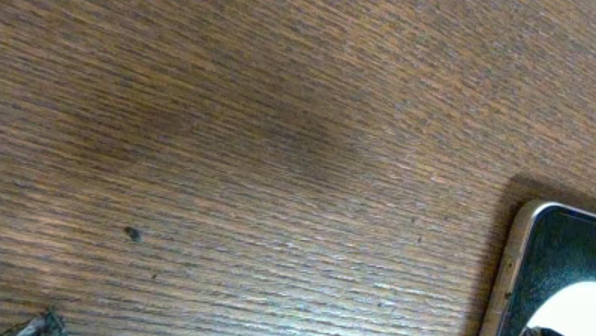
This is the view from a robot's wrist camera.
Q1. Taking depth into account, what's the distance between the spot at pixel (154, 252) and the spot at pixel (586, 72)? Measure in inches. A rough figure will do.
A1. Approximately 5 inches.

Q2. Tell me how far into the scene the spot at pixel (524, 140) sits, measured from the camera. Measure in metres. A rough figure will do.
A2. Approximately 0.14 metres.

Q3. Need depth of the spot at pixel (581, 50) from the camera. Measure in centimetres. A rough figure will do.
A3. Approximately 15 centimetres.

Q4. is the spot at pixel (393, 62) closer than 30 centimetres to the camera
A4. Yes.

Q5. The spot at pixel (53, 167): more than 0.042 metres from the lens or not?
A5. Yes.

